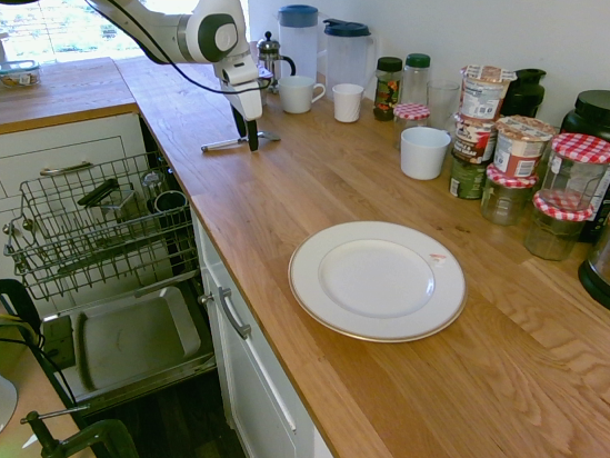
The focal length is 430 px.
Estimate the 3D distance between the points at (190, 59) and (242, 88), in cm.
11.6
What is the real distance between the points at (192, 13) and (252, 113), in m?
0.217
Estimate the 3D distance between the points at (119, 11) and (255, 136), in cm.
36.6
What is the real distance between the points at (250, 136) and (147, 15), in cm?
31.4
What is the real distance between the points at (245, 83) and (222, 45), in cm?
9.8
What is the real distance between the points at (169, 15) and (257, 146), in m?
0.325
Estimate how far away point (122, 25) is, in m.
0.741
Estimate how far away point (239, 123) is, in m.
1.043
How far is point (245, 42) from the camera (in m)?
0.883
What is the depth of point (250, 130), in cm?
95.7
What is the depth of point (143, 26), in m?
0.780
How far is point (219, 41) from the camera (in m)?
0.788
